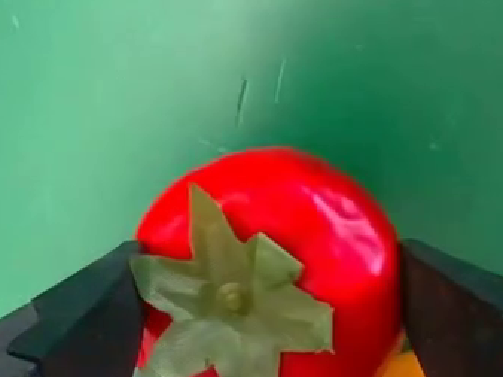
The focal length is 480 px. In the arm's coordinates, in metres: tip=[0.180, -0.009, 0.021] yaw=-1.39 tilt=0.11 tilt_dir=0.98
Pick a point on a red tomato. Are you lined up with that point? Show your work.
Red tomato: at (265, 285)
Going straight down, the gripper lands at: (270, 270)
Error right in the picture ≈ -0.001 m
Error up in the picture ≈ 0.005 m (measured parallel to the ground, though from here the point appears below the landing spot)
Picture right, in the arm's axes = (cos(yaw), sin(yaw)) = (cos(-1.39), sin(-1.39)) = (0.180, -0.984)
Picture up, in the arm's axes = (-sin(yaw), cos(yaw)) = (0.984, 0.180)
Move = error right × picture right + error up × picture up = -0.001 × (0.180, -0.984) + 0.005 × (0.984, 0.180) = (0.005, 0.002) m
Goal = tip + move = (0.180, -0.009) + (0.005, 0.002) = (0.185, -0.007) m
Distance to move = √(0.005² + 0.002²) = 0.005 m
Lined up (within 0.02 m)? 0.005 < 0.02, so yes
